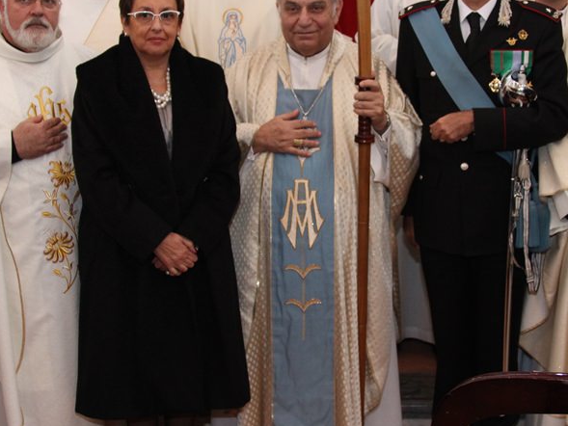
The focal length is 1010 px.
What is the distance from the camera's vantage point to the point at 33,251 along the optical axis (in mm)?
3775

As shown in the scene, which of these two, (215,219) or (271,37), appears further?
(271,37)

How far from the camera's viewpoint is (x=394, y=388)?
4124 millimetres

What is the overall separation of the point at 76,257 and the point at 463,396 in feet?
7.48

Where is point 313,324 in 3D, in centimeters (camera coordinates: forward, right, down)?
(391, 12, 43)

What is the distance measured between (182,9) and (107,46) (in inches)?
44.9

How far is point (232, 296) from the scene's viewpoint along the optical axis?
365 cm

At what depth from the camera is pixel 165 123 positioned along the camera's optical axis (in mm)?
3624

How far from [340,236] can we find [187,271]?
0.66 m

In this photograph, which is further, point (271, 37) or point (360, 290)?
point (271, 37)

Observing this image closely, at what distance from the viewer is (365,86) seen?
3672 millimetres

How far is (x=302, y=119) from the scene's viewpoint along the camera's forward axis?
155 inches

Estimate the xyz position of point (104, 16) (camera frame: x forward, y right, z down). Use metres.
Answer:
(4.88, -0.86, -0.95)

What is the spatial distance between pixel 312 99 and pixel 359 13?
453mm

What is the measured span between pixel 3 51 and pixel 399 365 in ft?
8.23

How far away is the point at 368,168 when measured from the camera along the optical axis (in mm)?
3760

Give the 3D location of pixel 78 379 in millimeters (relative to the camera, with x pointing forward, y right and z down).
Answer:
(3654, -730, 592)

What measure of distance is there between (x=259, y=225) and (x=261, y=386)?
0.63 m

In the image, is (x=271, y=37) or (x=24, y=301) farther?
(x=271, y=37)

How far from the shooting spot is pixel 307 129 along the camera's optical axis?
150 inches

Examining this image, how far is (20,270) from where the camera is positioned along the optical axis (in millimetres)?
3775
